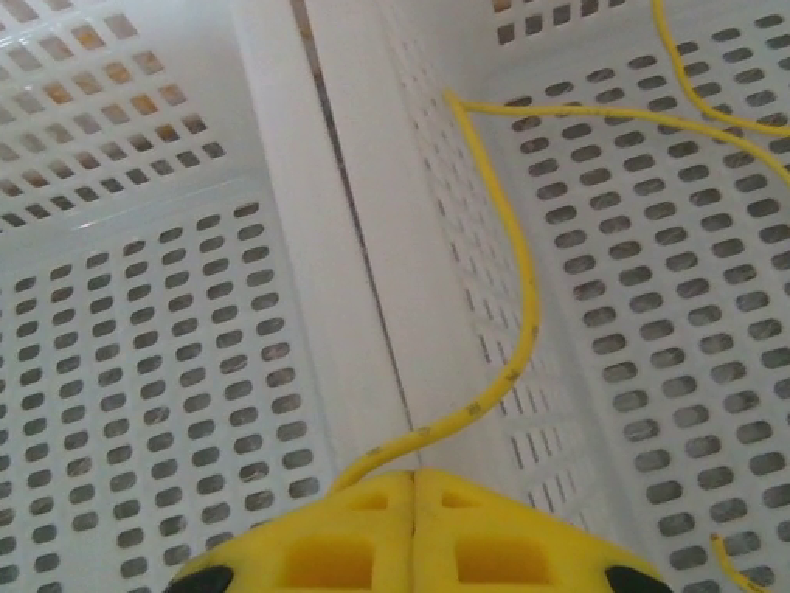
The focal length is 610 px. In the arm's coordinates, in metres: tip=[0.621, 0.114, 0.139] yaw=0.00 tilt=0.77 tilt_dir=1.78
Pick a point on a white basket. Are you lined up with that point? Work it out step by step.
White basket: pixel (713, 388)
Going straight down, the gripper lands at: (483, 478)
Offset right in the image ≈ 0.072 m
Offset up in the image ≈ 0.027 m
Image right, in the arm's axes = (cos(yaw), sin(yaw)) = (cos(0.00), sin(0.00)) = (1.000, 0.000)
Image up, in the arm's axes = (-sin(yaw), cos(yaw)) = (0.000, 1.000)
Move = offset right × image right + offset up × image up = 0.072 × (1.000, 0.000) + 0.027 × (0.000, 1.000) = (0.072, 0.027) m
New position = tip + move = (0.621, 0.114) + (0.072, 0.027) = (0.693, 0.141) m
Length of the move = √(0.072² + 0.027²) = 0.077 m
Lined up (within 0.02 m)? 0.077 ≥ 0.02, so no
